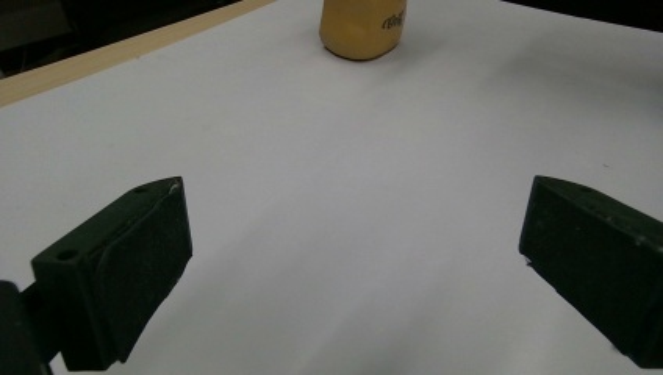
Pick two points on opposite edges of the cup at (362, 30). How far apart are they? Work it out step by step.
Actual size ≈ 7.6 cm
Edges: (319, 30), (401, 30)
Size in the image = 401 - 319 = 82 px
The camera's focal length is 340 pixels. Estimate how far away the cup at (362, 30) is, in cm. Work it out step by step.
Distance = focal length * actual size / size in the image = 340 * 7.6 / 82 = 31.5 cm
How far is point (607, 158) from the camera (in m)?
0.231
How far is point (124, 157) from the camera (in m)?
0.224
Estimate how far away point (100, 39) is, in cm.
85.0
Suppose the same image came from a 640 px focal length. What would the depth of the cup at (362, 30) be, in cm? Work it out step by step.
Distance = focal length * actual size / size in the image = 640 * 7.6 / 82 = 59.3 cm
